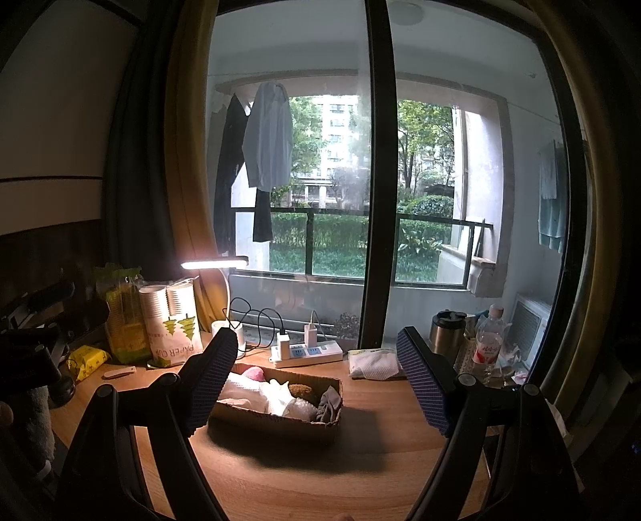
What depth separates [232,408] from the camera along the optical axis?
1.162 ft

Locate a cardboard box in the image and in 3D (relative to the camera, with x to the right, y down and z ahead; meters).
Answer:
(276, 421), at (-0.067, 0.269, 0.349)

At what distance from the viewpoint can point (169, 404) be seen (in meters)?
0.063

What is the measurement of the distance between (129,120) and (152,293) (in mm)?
517

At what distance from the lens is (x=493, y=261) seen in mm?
1710

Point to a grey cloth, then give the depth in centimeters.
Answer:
[329, 400], 41.4 centimeters

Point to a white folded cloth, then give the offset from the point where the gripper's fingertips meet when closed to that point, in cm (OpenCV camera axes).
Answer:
(374, 363), offset (14.2, 21.6, 43.5)

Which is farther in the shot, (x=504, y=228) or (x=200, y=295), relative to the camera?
(x=504, y=228)

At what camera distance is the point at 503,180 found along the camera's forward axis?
4.480 ft

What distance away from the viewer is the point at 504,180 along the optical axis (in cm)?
136.9

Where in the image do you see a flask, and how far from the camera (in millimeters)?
[446,331], 497 millimeters

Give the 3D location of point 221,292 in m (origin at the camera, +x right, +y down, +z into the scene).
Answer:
(-0.270, 0.088, 0.663)

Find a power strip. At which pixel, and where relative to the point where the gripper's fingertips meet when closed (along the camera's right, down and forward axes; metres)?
(306,353), offset (-0.029, 0.208, 0.497)

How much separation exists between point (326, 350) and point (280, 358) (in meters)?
0.131

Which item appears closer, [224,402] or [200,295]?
[224,402]

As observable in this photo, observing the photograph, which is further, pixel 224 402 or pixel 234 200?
pixel 234 200

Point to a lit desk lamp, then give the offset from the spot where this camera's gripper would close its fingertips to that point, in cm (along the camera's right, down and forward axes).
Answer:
(217, 264), offset (-21.8, -3.0, 38.0)

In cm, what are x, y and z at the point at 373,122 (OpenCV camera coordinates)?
(16.3, -40.1, 62.1)

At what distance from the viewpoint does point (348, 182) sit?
2.330ft

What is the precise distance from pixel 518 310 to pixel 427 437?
7.074 ft

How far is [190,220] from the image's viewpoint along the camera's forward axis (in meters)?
0.592

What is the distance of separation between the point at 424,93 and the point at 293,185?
1178 millimetres

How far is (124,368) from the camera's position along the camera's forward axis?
1.466ft
